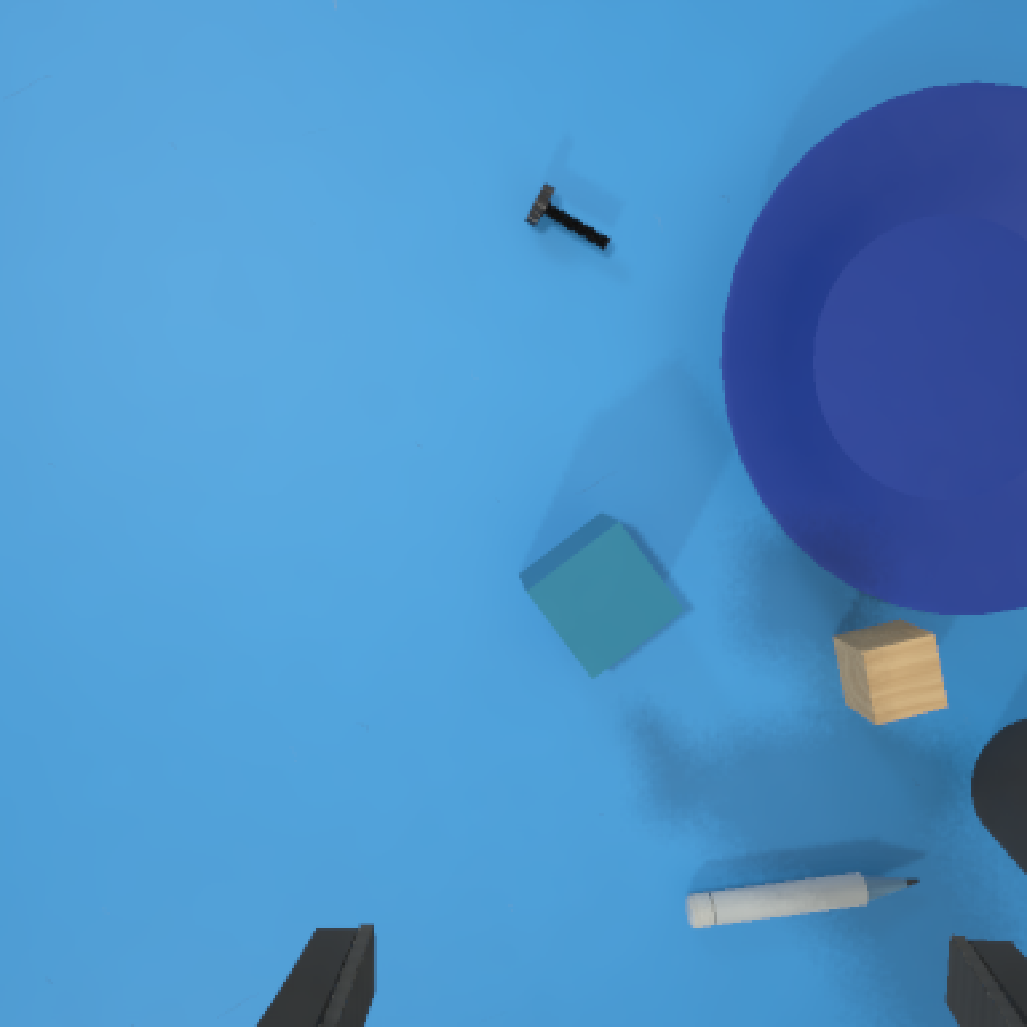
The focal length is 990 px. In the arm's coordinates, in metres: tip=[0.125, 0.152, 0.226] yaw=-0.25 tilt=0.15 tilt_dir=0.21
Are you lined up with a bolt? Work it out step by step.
Bolt: at (562, 217)
Spot straight below the gripper: (515, 598)
Error right in the picture ≈ 0.013 m
Error up in the picture ≈ 0.130 m
Picture right, in the arm's axes = (cos(yaw), sin(yaw)) = (cos(-0.25), sin(-0.25)) = (0.969, -0.247)
Picture up, in the arm's axes = (-sin(yaw), cos(yaw)) = (0.247, 0.969)
Move = error right × picture right + error up × picture up = 0.013 × (0.969, -0.247) + 0.130 × (0.247, 0.969) = (0.045, 0.123) m
New position = tip + move = (0.125, 0.152) + (0.045, 0.123) = (0.170, 0.275) m
Length of the move = √(0.045² + 0.123²) = 0.131 m
Lined up (within 0.02 m)? 0.131 ≥ 0.02, so no
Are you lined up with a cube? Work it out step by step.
Cube: at (891, 672)
Spot straight below the gripper: (515, 598)
Error right in the picture ≈ 0.128 m
Error up in the picture ≈ -0.022 m
Picture right, in the arm's axes = (cos(yaw), sin(yaw)) = (cos(-0.25), sin(-0.25)) = (0.969, -0.247)
Picture up, in the arm's axes = (-sin(yaw), cos(yaw)) = (0.247, 0.969)
Move = error right × picture right + error up × picture up = 0.128 × (0.969, -0.247) + (-0.022) × (0.247, 0.969) = (0.119, -0.053) m
New position = tip + move = (0.125, 0.152) + (0.119, -0.053) = (0.244, 0.099) m
Length of the move = √(0.119² + (-0.053)²) = 0.130 m
Lined up (within 0.02 m)? 0.130 ≥ 0.02, so no
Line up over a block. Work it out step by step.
Block: at (600, 592)
Spot straight below the gripper: (515, 598)
Error right in the picture ≈ 0.024 m
Error up in the picture ≈ 0.008 m
Picture right, in the arm's axes = (cos(yaw), sin(yaw)) = (cos(-0.25), sin(-0.25)) = (0.969, -0.247)
Picture up, in the arm's axes = (-sin(yaw), cos(yaw)) = (0.247, 0.969)
Move = error right × picture right + error up × picture up = 0.024 × (0.969, -0.247) + 0.008 × (0.247, 0.969) = (0.025, 0.002) m
New position = tip + move = (0.125, 0.152) + (0.025, 0.002) = (0.150, 0.154) m
Length of the move = √(0.025² + 0.002²) = 0.025 m
Lined up already (within 0.02 m)? 0.025 ≥ 0.02, so no
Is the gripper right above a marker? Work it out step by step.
Marker: at (790, 897)
Spot straight below the gripper: (515, 598)
Error right in the picture ≈ 0.101 m
Error up in the picture ≈ -0.109 m
Picture right, in the arm's axes = (cos(yaw), sin(yaw)) = (cos(-0.25), sin(-0.25)) = (0.969, -0.247)
Picture up, in the arm's axes = (-sin(yaw), cos(yaw)) = (0.247, 0.969)
Move = error right × picture right + error up × picture up = 0.101 × (0.969, -0.247) + (-0.109) × (0.247, 0.969) = (0.071, -0.131) m
New position = tip + move = (0.125, 0.152) + (0.071, -0.131) = (0.196, 0.021) m
Length of the move = √(0.071² + (-0.131)²) = 0.149 m
Lined up (within 0.02 m)? 0.149 ≥ 0.02, so no
